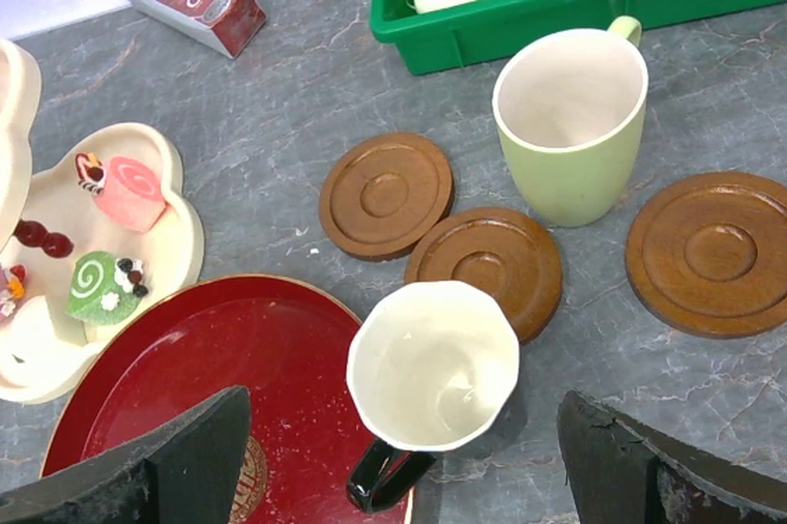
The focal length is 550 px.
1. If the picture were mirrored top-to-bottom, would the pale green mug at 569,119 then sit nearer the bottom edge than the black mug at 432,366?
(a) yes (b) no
a
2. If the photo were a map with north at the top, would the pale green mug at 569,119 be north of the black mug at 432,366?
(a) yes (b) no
a
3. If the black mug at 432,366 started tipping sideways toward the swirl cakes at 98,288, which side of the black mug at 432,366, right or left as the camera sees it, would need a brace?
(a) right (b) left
b
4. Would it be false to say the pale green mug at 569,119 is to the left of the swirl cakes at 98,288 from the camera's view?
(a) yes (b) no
a
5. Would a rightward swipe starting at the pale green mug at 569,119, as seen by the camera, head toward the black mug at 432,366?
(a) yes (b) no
b
